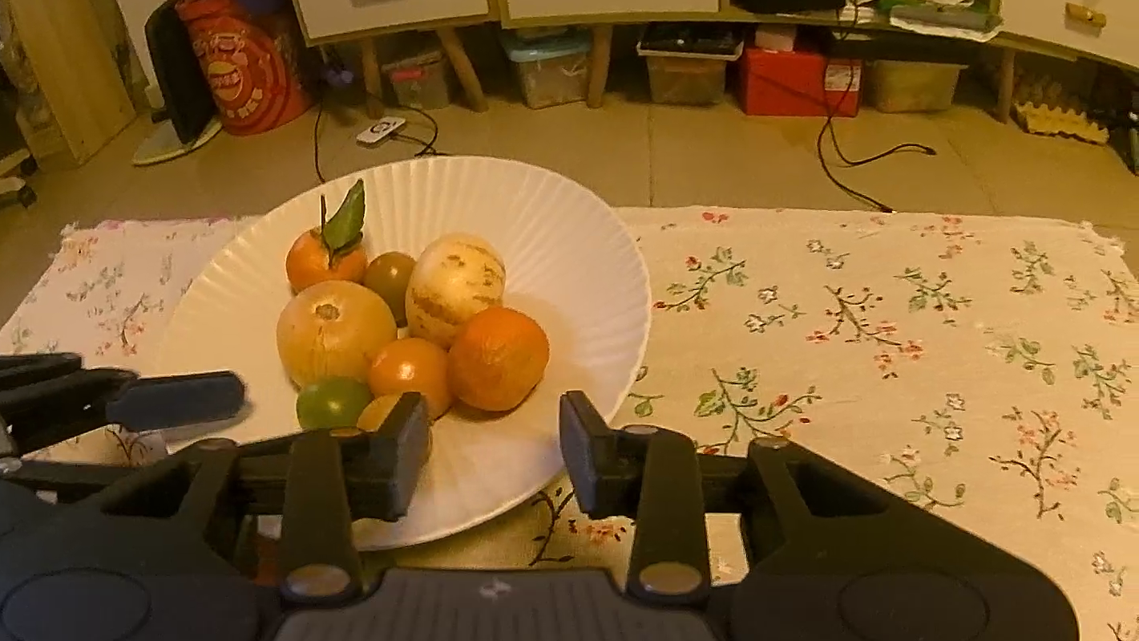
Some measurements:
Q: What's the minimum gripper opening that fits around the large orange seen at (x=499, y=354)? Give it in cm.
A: about 3 cm
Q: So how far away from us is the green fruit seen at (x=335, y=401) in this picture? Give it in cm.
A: about 21 cm
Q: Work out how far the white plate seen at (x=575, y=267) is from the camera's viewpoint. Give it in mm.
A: about 252 mm
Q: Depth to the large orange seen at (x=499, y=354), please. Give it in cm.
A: about 20 cm
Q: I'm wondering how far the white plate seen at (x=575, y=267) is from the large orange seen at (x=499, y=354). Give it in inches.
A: about 3 in
